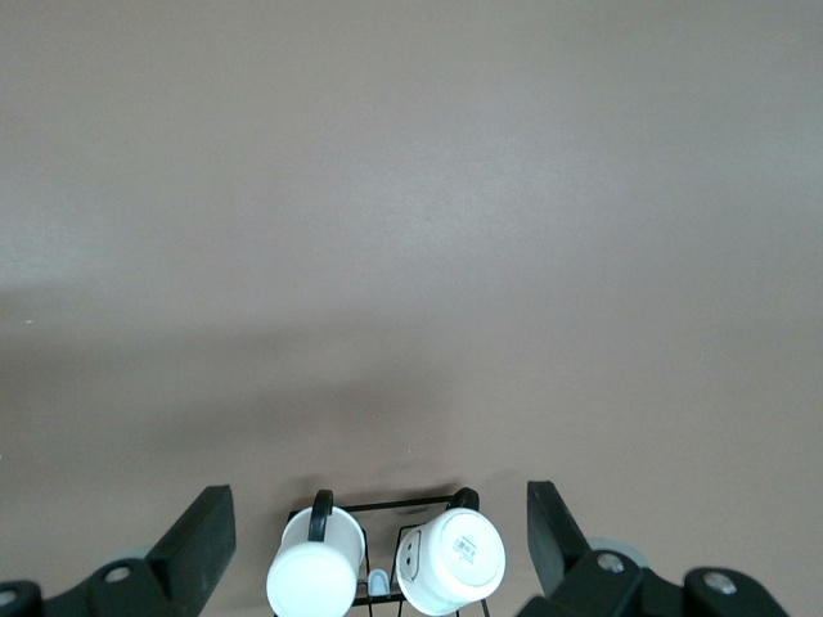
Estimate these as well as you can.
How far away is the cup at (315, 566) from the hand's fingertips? Roughly 374 mm
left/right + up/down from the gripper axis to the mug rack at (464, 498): Right: 72 mm, then down: 200 mm
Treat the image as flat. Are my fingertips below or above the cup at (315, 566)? Above
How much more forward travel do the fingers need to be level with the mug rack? Roughly 382 mm
